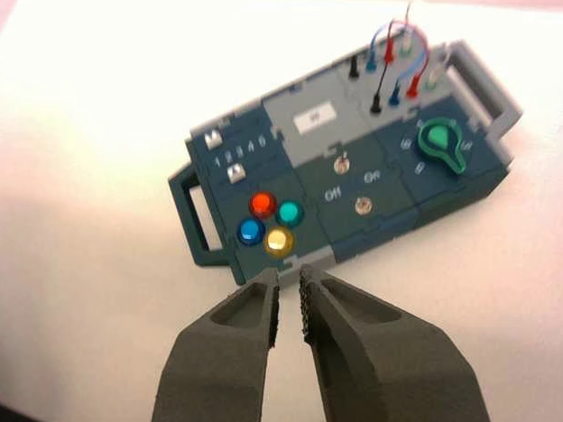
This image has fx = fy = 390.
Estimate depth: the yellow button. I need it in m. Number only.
0.411
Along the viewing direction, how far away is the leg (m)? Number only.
not found
